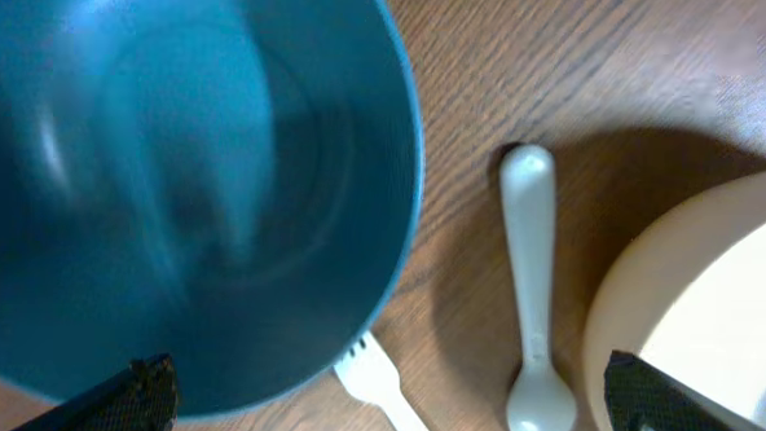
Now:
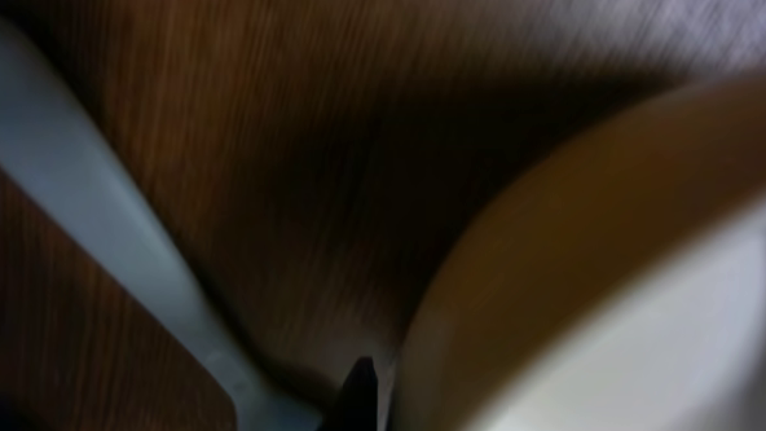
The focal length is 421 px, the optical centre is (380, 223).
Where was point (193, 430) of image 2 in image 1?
[487, 378]
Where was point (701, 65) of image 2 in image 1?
out of view
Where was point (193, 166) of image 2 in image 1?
[585, 233]
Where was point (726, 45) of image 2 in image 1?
out of view
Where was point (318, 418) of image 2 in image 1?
[569, 392]
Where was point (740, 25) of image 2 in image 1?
out of view
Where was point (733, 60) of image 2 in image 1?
out of view
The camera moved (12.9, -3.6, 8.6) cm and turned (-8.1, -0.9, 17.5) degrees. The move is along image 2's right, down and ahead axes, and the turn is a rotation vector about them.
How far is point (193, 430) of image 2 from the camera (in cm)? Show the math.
Same point in image 1: (487, 378)
Lens distortion: small
Corrected for the turn = (487, 378) rotated by (8.1, 0.9, -17.5) degrees = (522, 276)
Disparity in x = 522 - 193 = 329 px
Pixels from centre = 522 - 380 = 142 px
Depth = (focal length × move right - pixels from centre × move ahead) / disparity = (421 × 12.9 - 142 × 8.6) / 329 = (5430.9 - 1221.2) / 329 = 4209.7 / 329 = 12.8 cm
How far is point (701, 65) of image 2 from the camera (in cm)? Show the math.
Same point in image 1: out of view, so can't triangulate
Estimated depth ≈ 9.3 cm
